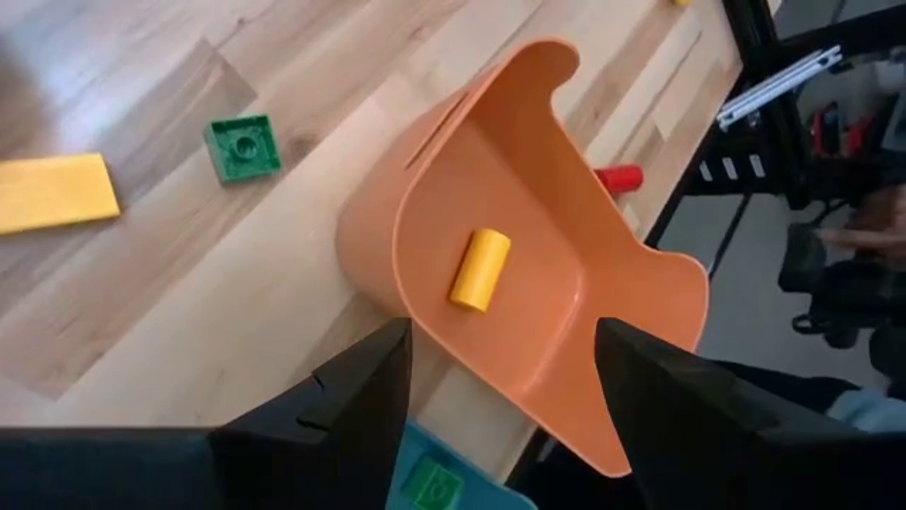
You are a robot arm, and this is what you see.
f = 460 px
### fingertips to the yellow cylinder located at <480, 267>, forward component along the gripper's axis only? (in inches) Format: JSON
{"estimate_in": 9.1}

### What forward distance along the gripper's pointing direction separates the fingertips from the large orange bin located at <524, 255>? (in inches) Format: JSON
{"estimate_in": 11.4}

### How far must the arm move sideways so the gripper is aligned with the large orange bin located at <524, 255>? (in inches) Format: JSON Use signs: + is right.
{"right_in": 1.9}

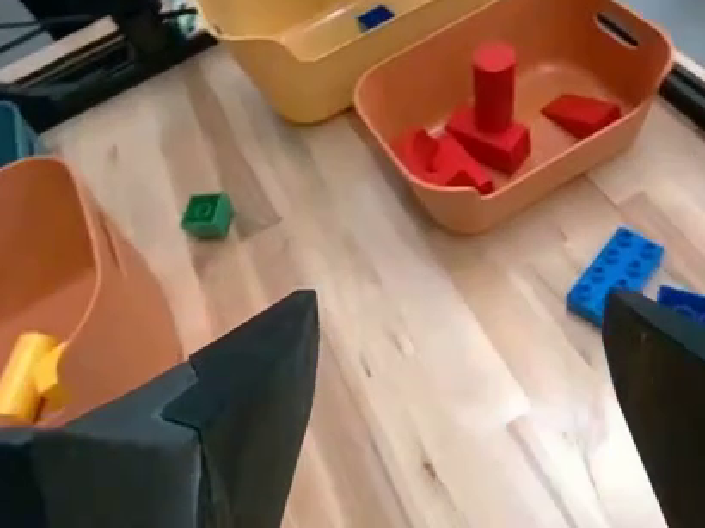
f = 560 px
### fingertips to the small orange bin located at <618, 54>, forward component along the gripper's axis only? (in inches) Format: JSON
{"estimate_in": 13.8}

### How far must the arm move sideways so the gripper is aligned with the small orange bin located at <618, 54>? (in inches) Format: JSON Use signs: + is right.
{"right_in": 6.1}

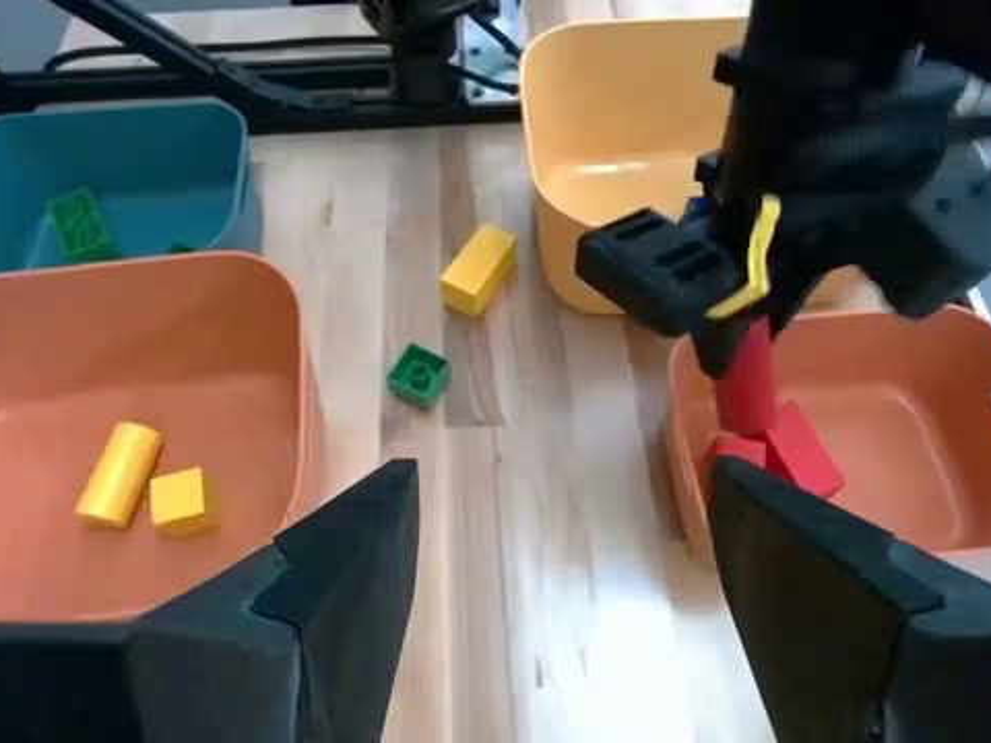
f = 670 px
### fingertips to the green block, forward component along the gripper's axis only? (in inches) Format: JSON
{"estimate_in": 12.8}

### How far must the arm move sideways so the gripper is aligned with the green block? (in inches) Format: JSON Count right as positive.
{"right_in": -2.4}

